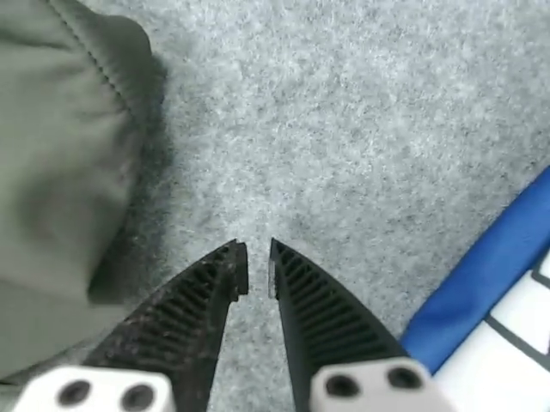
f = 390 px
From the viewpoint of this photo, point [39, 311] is 6 in away.
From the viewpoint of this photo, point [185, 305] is 4 in away.
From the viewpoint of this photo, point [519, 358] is 5 in away.
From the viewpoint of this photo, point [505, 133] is 6 in away.
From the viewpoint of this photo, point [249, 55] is 5 in away.
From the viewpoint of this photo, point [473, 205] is 6 in away.
